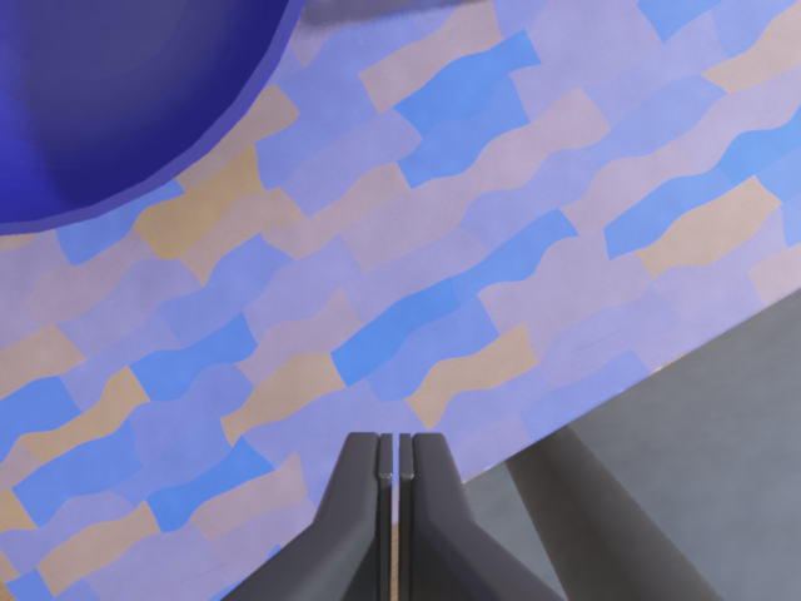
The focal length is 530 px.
Straight-line distance, gripper fingertips to point (367, 60)?
A. 295 millimetres B. 142 millimetres
=> B.
Does the hand's line of travel pass point (660, 364) at a distance of 40 millimetres or less?
A. No B. Yes
=> A.
How far are the pincers' tips from point (157, 522)?
A. 252 millimetres B. 438 millimetres C. 145 millimetres
=> C.
Compute the depth of point (660, 364) in camera coordinates.
A. 90 millimetres B. 398 millimetres C. 189 millimetres
=> C.
